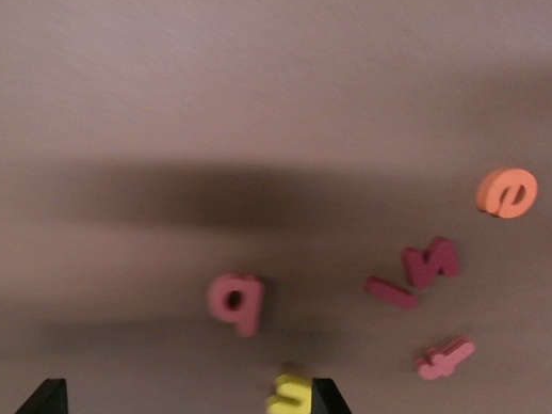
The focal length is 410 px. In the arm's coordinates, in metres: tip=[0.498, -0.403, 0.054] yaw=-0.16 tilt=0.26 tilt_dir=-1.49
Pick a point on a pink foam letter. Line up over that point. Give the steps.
Pink foam letter: at (236, 295)
Spot straight below the gripper: (189, 314)
Gap right in the image ≈ 0.025 m
Gap up in the image ≈ 0.011 m
Image right, in the arm's axes = (cos(yaw), sin(yaw)) = (cos(-0.16), sin(-0.16)) = (0.987, -0.159)
Image up, in the arm's axes = (-sin(yaw), cos(yaw)) = (0.159, 0.987)
Move = gap right × image right + gap up × image up = 0.025 × (0.987, -0.159) + 0.011 × (0.159, 0.987) = (0.026, 0.007) m
Target = tip + move = (0.498, -0.403) + (0.026, 0.007) = (0.524, -0.396) m
Distance to move = √(0.026² + 0.007²) = 0.027 m
Lined up before the move (within 0.02 m)? 0.027 ≥ 0.02, so no
